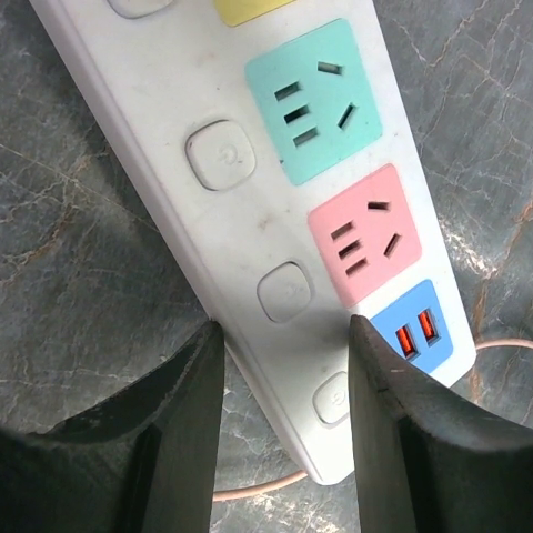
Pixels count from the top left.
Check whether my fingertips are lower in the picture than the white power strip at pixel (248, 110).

Yes.

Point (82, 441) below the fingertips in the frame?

Yes.

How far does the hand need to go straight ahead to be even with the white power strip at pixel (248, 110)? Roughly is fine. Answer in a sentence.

Counting only the direction the gripper points, the white power strip is ahead of the jaw tips by 1 inch.

